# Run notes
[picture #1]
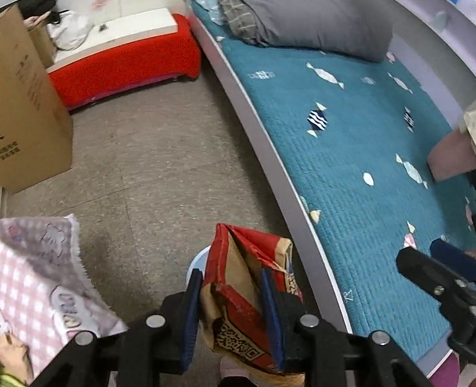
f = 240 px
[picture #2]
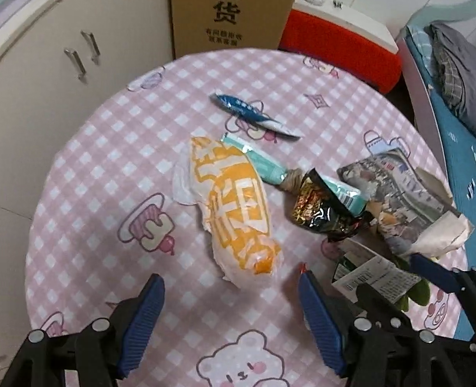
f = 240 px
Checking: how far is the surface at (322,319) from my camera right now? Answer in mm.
82 mm, roughly.
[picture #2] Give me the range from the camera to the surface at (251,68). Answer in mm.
Close to 270 mm.
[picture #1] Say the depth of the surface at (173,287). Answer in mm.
857 mm.
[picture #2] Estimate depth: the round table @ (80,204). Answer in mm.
It's roughly 194 mm from the lens.
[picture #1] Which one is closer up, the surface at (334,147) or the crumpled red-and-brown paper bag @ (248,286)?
The crumpled red-and-brown paper bag @ (248,286), by the look of it.
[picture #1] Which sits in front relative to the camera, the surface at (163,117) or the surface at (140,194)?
Pretty sure it's the surface at (140,194).
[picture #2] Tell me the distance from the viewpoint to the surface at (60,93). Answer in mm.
The surface at (60,93) sits about 388 mm away.
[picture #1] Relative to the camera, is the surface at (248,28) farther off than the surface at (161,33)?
No
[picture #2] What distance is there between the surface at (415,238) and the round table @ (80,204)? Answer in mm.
Close to 318 mm.
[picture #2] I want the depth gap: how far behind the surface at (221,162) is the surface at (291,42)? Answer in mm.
The surface at (291,42) is 948 mm farther back.
